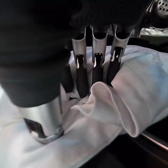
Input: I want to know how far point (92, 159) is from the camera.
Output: 7.6 cm
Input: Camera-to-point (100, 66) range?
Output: 11.5 cm
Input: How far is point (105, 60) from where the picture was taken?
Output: 12.5 cm
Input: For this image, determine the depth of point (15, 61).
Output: 4.9 cm
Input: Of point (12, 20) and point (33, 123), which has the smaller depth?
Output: Point (12, 20)
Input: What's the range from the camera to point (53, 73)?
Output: 5.7 cm
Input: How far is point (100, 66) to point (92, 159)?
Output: 8.2 cm
